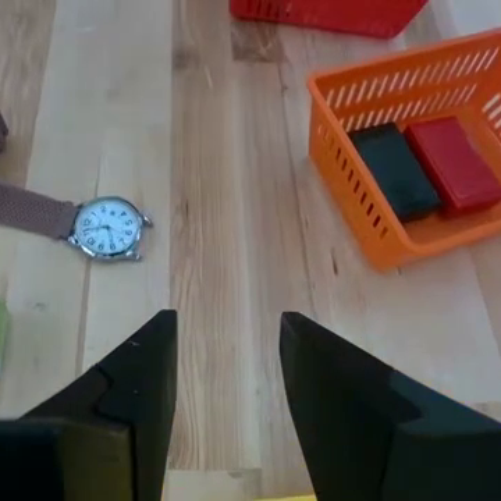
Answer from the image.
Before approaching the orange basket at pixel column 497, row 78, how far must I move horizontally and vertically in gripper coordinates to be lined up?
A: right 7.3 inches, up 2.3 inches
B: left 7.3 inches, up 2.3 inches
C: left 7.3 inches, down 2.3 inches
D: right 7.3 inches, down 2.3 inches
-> A: right 7.3 inches, up 2.3 inches
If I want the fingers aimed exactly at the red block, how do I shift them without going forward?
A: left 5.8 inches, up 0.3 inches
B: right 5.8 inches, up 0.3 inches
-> B: right 5.8 inches, up 0.3 inches
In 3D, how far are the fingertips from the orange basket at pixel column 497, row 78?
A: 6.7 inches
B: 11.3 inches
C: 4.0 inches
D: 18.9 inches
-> B: 11.3 inches
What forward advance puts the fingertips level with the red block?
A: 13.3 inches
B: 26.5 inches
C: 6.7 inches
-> C: 6.7 inches
